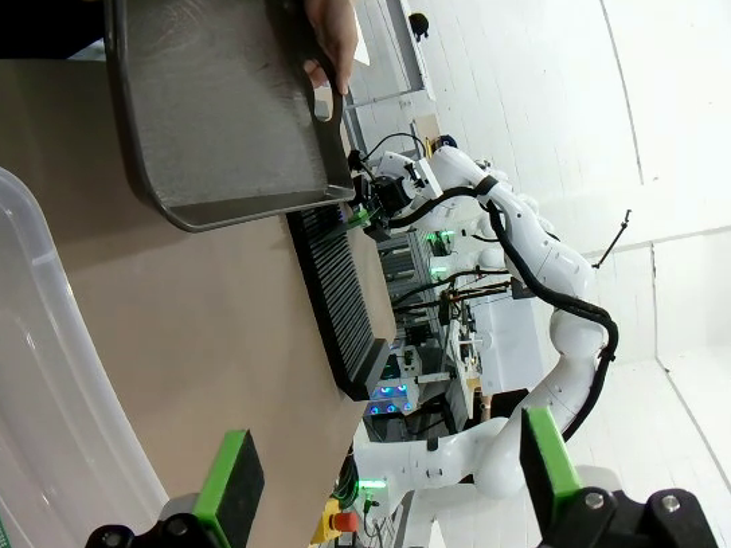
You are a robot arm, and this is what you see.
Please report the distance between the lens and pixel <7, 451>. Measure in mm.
224 millimeters
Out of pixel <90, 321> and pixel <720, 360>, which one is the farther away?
Pixel <720, 360>
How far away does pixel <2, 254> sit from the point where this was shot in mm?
190 millimeters
